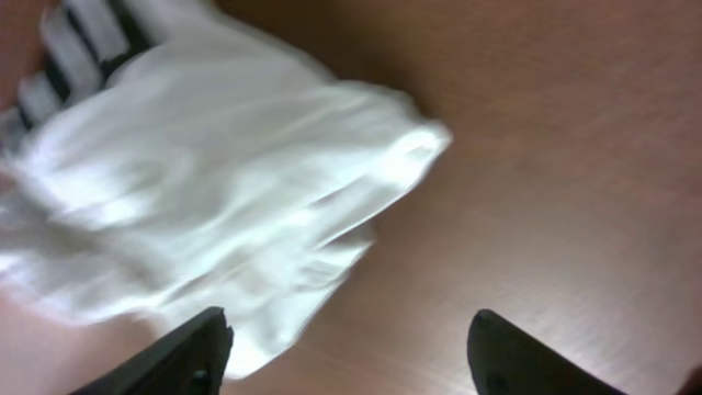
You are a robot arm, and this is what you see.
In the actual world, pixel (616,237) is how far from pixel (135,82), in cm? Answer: 26.4 centimetres
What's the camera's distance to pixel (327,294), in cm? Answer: 23.1 centimetres
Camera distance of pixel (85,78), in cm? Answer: 21.0 centimetres
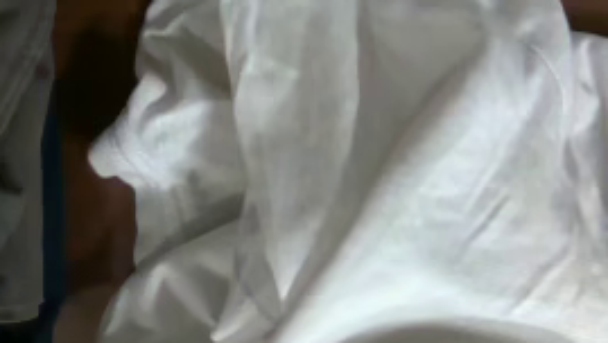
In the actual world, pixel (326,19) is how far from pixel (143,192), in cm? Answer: 9.3 centimetres
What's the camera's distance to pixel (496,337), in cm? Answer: 23.6 centimetres
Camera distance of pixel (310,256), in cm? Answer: 22.9 centimetres
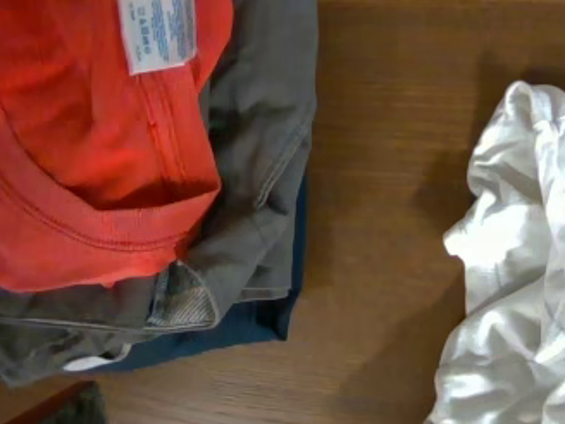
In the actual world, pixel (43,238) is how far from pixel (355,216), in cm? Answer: 16.1 centimetres
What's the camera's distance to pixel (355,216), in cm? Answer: 32.8 centimetres
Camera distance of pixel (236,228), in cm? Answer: 26.2 centimetres
